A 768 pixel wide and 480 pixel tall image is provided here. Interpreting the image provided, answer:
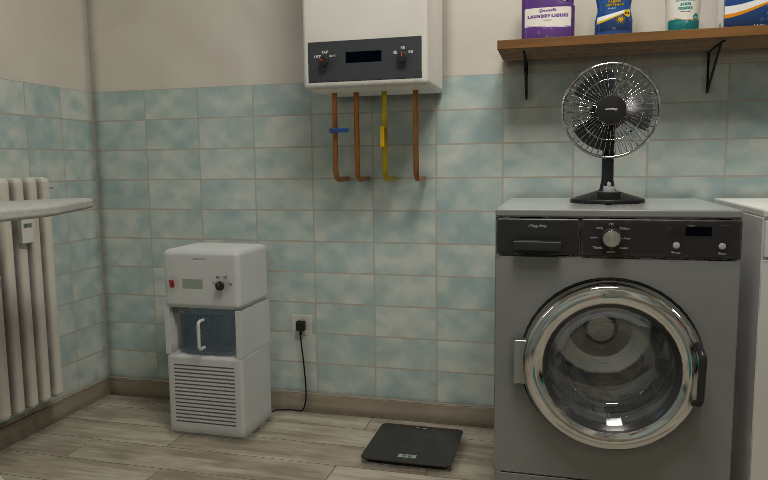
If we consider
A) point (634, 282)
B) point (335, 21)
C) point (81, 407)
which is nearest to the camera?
point (634, 282)

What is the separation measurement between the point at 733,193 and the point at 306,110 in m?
1.505

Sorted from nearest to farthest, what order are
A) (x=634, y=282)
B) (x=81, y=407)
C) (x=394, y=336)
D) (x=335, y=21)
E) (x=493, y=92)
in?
1. (x=634, y=282)
2. (x=335, y=21)
3. (x=493, y=92)
4. (x=394, y=336)
5. (x=81, y=407)

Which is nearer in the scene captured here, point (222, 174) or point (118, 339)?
point (222, 174)

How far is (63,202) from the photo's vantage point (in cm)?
176.3

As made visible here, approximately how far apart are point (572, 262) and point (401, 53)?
846mm

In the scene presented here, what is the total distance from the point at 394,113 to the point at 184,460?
1.399 metres

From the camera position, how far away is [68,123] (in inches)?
101.81

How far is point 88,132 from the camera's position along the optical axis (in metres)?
2.697

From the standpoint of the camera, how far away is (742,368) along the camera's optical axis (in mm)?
1778

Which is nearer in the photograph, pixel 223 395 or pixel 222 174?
pixel 223 395

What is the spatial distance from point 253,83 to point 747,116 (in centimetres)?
172.5

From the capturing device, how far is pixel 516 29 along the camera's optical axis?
2.262 meters

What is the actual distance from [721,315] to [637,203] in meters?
0.376

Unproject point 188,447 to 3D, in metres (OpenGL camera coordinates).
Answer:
(-0.680, -0.722, -2.297)

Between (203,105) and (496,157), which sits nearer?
(496,157)

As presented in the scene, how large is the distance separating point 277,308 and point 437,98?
1.018 m

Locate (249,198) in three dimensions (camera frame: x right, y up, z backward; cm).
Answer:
(-52.6, 16.2, -258.4)

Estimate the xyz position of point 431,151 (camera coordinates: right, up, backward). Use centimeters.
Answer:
(17.1, 31.9, -238.1)

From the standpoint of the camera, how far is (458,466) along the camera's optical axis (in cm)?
212.9

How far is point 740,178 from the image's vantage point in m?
2.135

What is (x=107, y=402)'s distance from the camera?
9.015ft

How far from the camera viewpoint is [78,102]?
8.653ft
